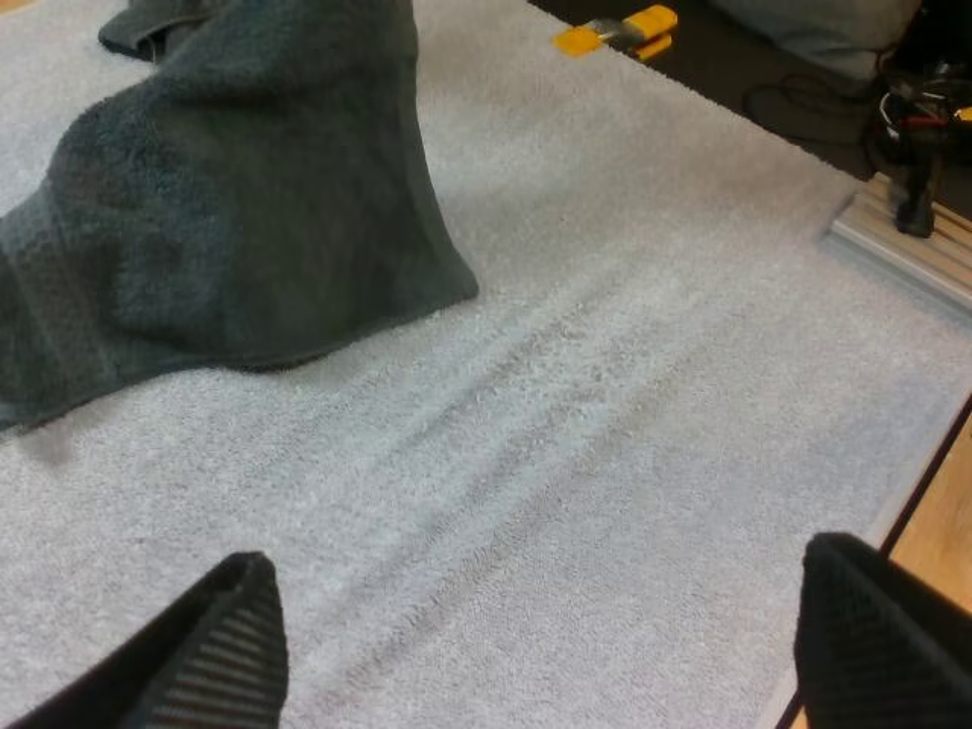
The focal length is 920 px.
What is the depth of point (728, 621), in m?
0.414
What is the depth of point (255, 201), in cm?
45.0
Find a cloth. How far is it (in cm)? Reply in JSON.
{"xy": [234, 213], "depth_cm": 44.7}
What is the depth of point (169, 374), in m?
0.455
